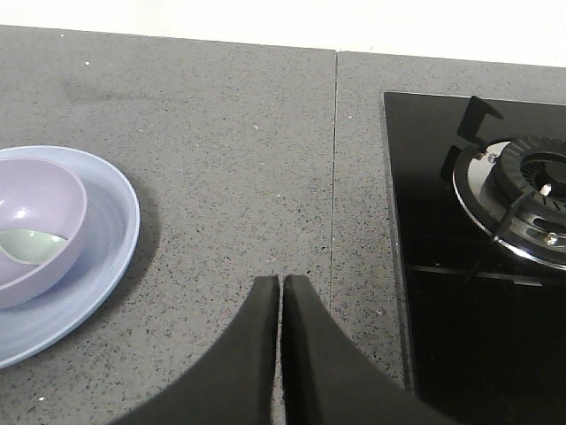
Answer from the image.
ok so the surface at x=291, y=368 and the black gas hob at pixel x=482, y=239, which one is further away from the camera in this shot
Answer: the black gas hob at pixel x=482, y=239
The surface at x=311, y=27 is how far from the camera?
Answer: approx. 621 millimeters
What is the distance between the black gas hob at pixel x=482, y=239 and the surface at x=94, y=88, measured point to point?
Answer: approx. 476 millimeters
